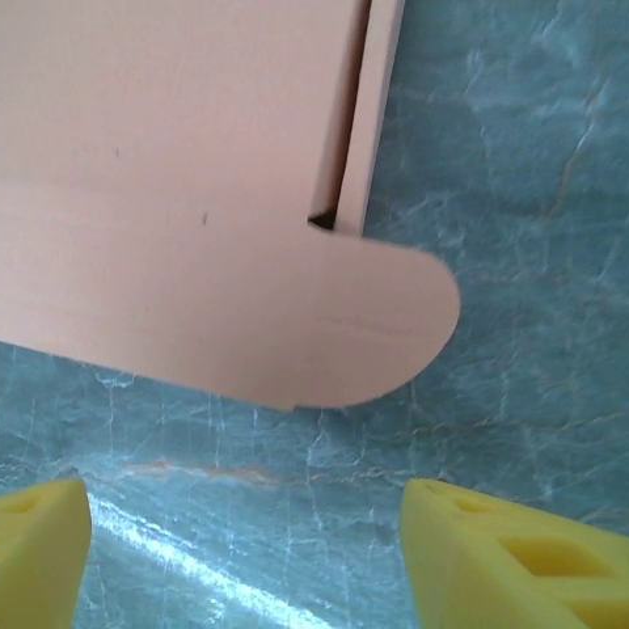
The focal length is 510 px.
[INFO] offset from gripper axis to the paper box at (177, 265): Left 1 in; up 1 in.
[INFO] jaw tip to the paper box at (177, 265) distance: 2 in.
